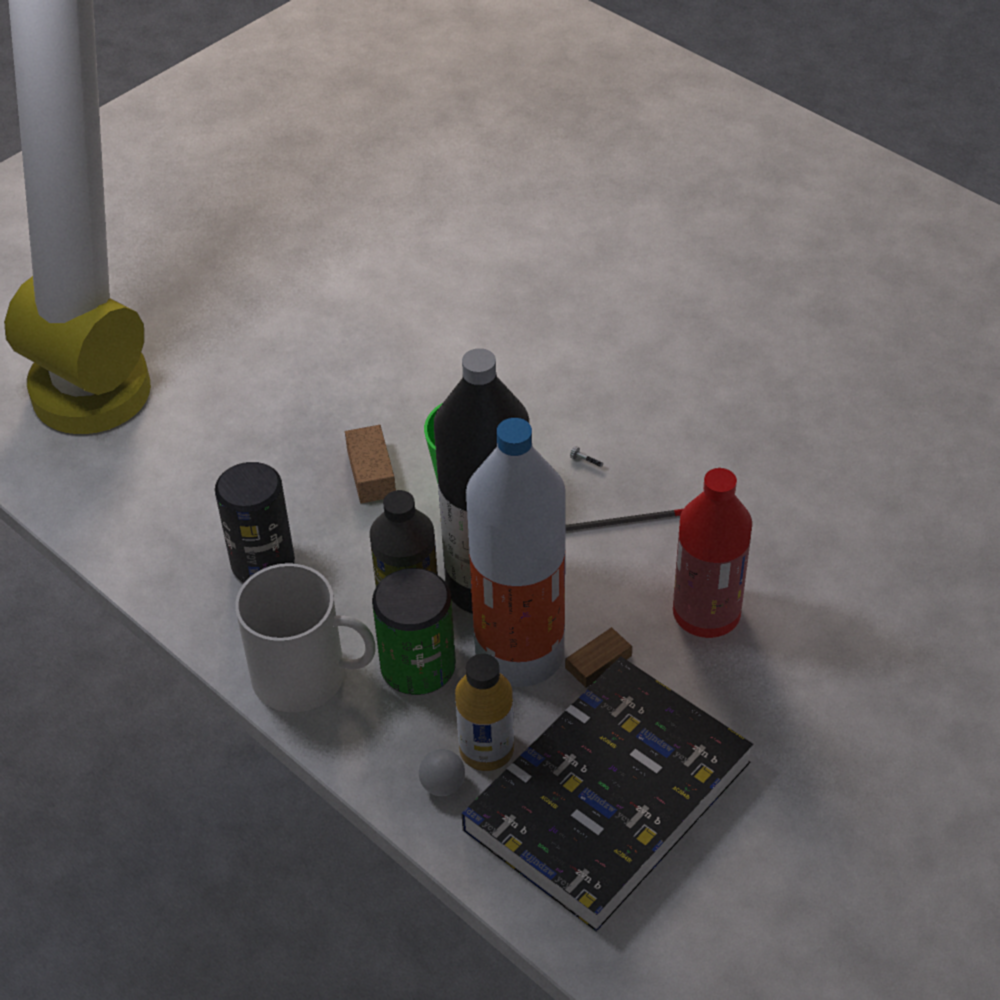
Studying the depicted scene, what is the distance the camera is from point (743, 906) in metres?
1.543

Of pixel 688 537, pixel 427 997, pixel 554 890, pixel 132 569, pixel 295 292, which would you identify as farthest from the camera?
pixel 427 997

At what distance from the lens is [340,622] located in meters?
1.640

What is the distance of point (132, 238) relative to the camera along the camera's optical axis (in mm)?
2167

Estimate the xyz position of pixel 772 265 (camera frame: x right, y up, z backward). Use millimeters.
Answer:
(325, 280, -2106)

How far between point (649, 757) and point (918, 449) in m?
0.516

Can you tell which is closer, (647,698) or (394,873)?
(647,698)

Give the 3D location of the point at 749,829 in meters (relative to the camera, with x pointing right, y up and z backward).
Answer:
(0.225, -0.298, -1.594)

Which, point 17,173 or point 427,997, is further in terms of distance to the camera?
point 427,997

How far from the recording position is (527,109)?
232.4cm

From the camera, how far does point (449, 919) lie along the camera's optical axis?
256.6cm

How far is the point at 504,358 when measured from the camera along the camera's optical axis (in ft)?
6.595

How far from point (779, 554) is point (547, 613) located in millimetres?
302

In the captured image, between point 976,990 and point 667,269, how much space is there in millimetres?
947

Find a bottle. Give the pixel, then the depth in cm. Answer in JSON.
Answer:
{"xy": [518, 557], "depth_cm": 156.0}

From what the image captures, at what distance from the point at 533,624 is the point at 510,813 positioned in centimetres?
17.6

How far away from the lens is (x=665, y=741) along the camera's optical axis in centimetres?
162.3

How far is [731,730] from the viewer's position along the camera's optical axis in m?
1.629

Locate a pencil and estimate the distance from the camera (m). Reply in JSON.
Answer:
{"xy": [623, 520], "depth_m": 1.836}
